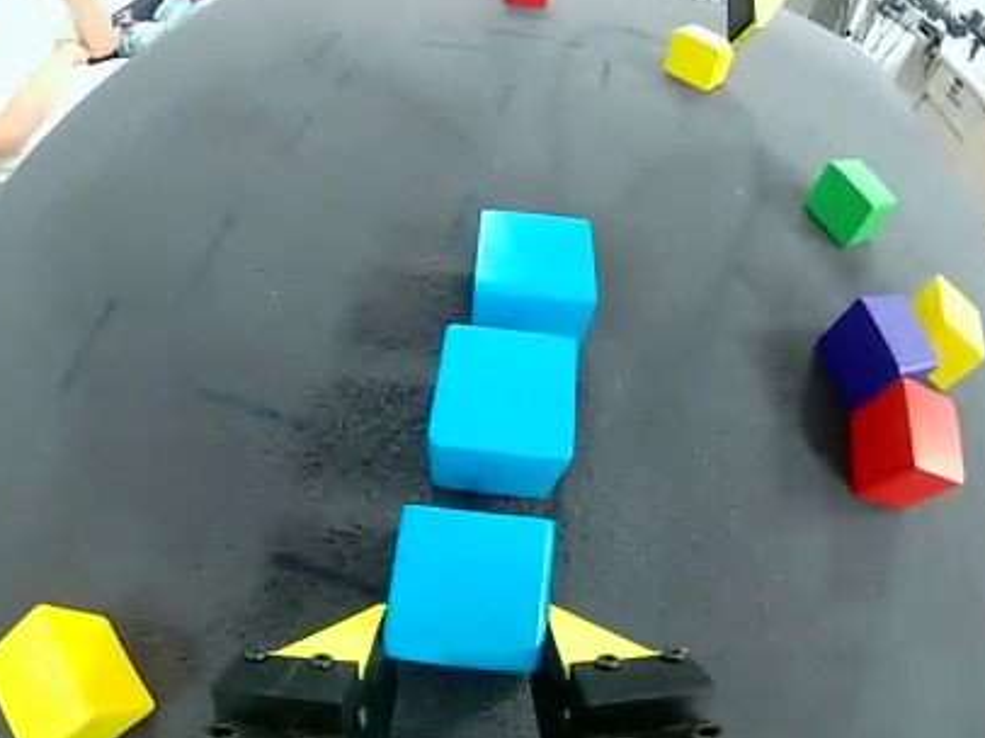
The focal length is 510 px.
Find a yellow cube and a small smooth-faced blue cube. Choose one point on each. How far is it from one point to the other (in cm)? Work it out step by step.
Yellow cube: at (64, 680), depth ≈ 7.5 cm
Small smooth-faced blue cube: at (532, 285), depth ≈ 12.0 cm
Gap across the image ≈ 13.8 cm
Depth gap = 12.0 - 7.5 = 4.5 cm
Distance = sqrt(gap across the image^2 + depth gap^2) = sqrt(13.8^2 + 4.5^2) = 14.5 cm
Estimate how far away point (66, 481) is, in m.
0.12
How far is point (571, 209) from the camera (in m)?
0.17
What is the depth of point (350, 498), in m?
0.13
